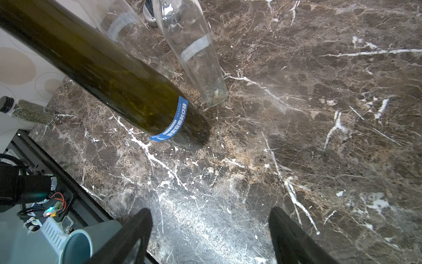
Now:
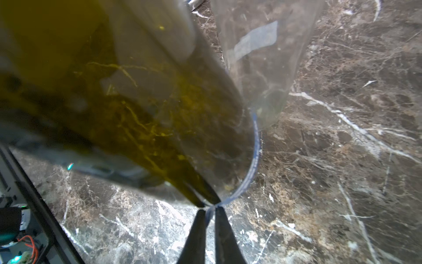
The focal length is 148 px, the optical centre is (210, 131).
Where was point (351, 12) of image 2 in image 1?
[277, 20]
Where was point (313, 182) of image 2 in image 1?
[247, 133]
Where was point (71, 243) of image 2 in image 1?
[90, 195]
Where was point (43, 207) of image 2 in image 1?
[65, 175]
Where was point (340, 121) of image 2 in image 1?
[265, 93]
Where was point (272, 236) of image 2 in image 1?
[222, 168]
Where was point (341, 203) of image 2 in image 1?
[262, 143]
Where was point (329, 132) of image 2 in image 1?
[259, 101]
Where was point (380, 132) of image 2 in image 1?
[287, 98]
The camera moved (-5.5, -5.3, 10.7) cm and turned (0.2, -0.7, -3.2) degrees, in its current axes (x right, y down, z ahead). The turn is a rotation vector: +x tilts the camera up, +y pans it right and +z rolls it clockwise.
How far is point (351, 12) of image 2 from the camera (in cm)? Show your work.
In image 1: (277, 20)
Lens distortion: small, but non-square pixels can throw off triangulation
Depth ≈ 24.4 cm
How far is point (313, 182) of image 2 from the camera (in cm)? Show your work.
In image 1: (247, 133)
Lens distortion: small
Corrected for the turn = (247, 133) rotated by (-0.2, 0.7, 3.2) degrees = (249, 136)
Parallax in x = 249 − 313 = -64 px
Pixels from centre = 249 − 210 = 39 px
Depth = (focal length × move right − pixels from centre × move ahead) / parallax = (148 × (-5.5) − 39 × 10.7) / (-64) = (-814 − 417.3) / (-64) = -1231.3 / (-64) = 19.2 cm
